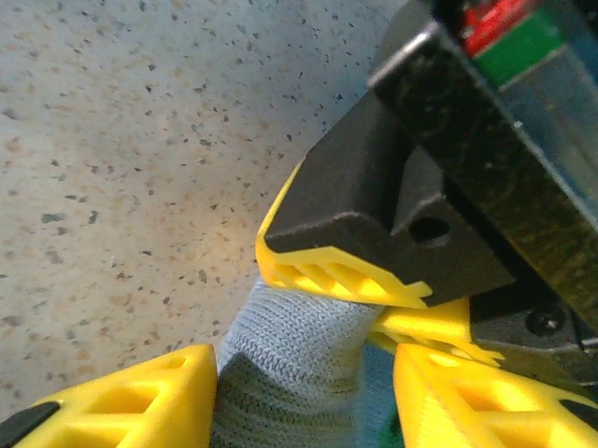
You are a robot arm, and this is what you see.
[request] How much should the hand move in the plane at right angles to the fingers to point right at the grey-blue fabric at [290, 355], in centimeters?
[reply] left 0.4, up 0.1
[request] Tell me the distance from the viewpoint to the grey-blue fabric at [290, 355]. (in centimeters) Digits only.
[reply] 9.4
